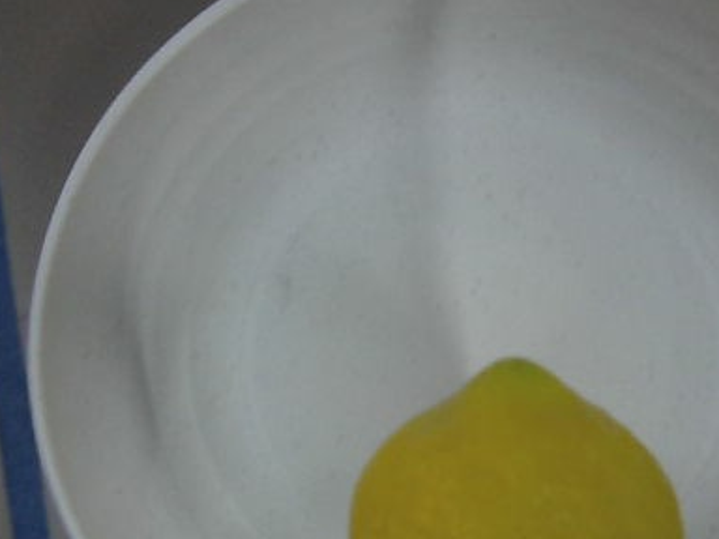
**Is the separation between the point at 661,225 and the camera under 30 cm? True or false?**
True

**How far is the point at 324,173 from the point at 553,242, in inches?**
2

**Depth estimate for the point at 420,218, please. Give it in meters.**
0.20

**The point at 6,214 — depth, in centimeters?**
22

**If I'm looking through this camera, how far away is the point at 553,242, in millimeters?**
199

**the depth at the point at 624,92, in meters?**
0.19

